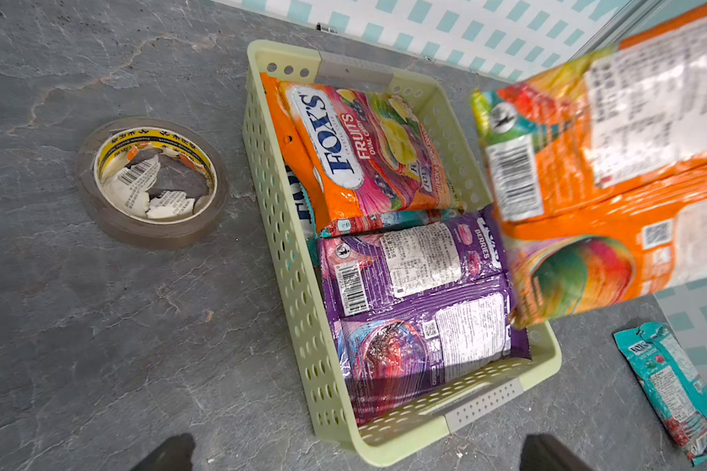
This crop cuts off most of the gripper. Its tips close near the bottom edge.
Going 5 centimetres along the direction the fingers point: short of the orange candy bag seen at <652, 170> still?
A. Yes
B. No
A
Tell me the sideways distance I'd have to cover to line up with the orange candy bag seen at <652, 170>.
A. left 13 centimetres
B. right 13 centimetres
B
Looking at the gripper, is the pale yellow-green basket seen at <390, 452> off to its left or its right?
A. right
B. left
A
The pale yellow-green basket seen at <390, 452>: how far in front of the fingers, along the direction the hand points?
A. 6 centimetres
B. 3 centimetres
A
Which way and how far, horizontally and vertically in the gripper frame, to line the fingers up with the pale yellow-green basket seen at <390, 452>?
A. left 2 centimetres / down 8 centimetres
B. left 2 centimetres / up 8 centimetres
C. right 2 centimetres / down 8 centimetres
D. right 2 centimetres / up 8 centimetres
C
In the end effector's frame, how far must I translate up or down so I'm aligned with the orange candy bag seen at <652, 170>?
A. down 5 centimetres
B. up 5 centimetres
B
